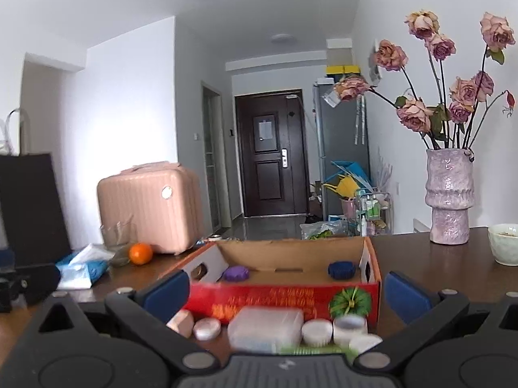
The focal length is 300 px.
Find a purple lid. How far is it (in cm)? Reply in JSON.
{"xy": [237, 273], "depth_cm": 56.1}
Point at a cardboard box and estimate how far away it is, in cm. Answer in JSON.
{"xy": [288, 275], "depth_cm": 57.1}
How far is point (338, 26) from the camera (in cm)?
312.3
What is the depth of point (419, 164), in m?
1.479
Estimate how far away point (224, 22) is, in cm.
296.7
